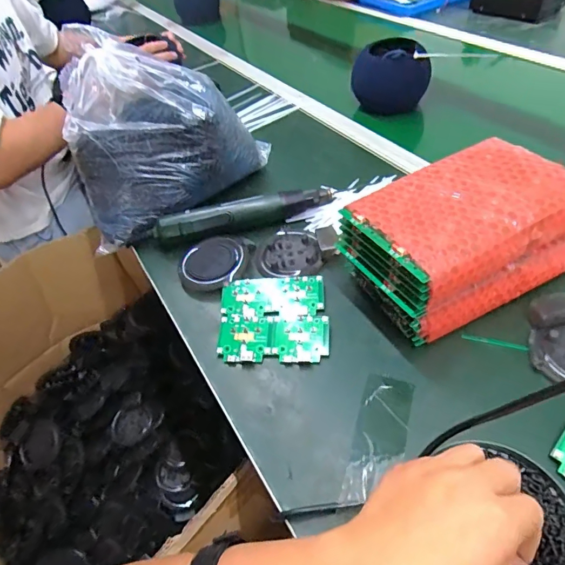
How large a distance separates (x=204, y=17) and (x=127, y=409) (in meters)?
1.159

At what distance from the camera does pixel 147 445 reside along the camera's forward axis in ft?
2.897

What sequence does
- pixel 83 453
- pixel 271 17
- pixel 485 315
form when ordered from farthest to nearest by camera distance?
pixel 271 17, pixel 83 453, pixel 485 315

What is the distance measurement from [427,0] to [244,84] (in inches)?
24.47

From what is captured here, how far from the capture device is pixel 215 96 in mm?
577

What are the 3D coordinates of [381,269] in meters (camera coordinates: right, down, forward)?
(0.095, -0.012, 0.411)

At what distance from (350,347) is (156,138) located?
1.214ft

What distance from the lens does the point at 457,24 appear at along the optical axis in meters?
1.094

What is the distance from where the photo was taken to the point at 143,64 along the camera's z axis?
1.921ft

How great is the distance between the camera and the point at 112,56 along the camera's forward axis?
1.879 ft

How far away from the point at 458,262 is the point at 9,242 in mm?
957

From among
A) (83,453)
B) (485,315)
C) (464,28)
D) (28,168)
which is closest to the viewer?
(485,315)

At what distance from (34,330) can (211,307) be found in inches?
23.29

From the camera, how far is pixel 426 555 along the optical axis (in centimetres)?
23.5

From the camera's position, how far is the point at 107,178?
1.884 ft

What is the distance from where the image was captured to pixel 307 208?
59.3 cm

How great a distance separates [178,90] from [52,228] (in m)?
0.574

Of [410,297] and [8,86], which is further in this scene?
[8,86]

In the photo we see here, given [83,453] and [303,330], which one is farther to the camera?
[83,453]

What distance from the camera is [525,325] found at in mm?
429

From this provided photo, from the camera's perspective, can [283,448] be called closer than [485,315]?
Yes

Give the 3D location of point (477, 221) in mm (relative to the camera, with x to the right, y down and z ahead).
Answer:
(175, -54, 387)

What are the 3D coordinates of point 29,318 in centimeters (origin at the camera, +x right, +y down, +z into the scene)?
(-51.8, 7.4, 87.3)
